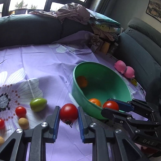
Operator: Which one is closer up, the tomato at (69, 113) or the green bowl at (79, 99)?
Robot: The tomato, by the look of it.
Operator: Could you tell me whether the tomato at (69, 113) would fit into a gap 2 inches wide?
Robot: yes
